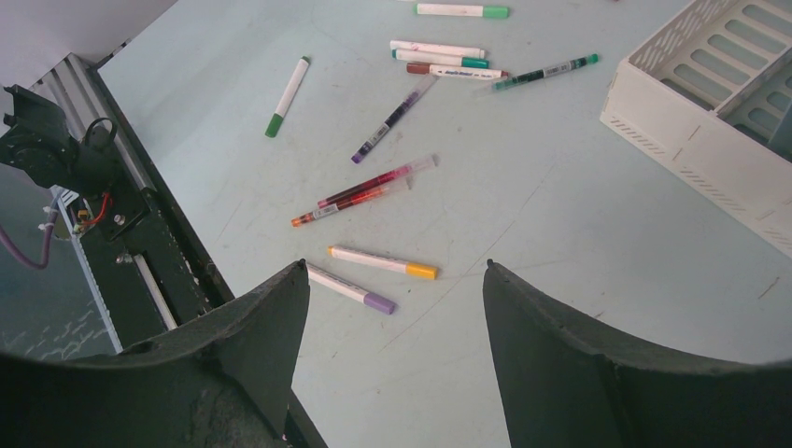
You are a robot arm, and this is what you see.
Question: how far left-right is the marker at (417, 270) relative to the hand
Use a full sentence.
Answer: Taken left-right from the claw, the marker at (417, 270) is located 20 mm right.

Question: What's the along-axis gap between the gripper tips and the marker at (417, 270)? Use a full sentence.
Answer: Along where the gripper points, the separation between its tips and the marker at (417, 270) is 139 mm.

